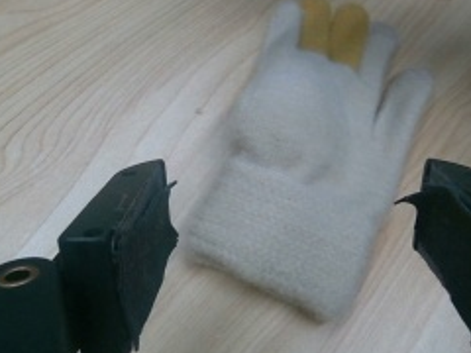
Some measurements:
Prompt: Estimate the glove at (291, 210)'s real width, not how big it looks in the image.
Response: The real width of the glove at (291, 210) is roughly 0.095 meters.

